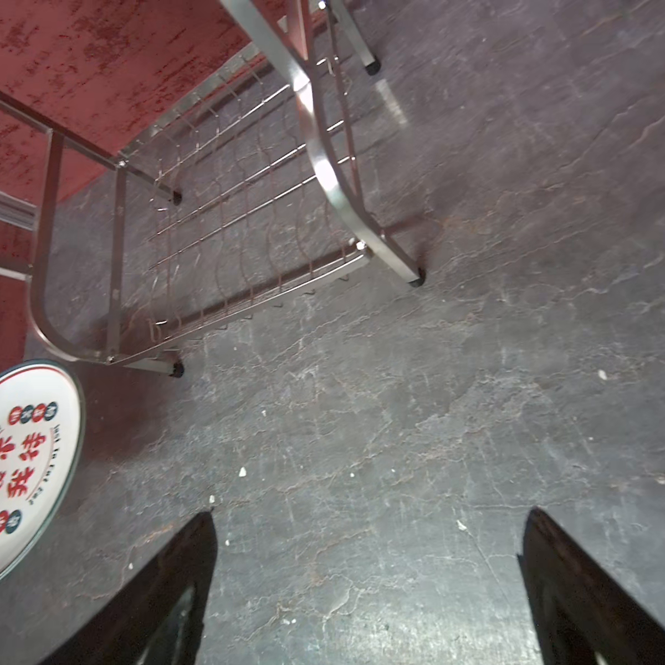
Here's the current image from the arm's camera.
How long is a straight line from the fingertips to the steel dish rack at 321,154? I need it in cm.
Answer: 18.4 cm.
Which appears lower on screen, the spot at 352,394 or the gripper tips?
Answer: The gripper tips.
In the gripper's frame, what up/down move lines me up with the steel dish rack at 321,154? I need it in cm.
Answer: Up by 7.4 cm.
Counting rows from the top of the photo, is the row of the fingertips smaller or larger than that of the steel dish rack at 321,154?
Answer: Larger.
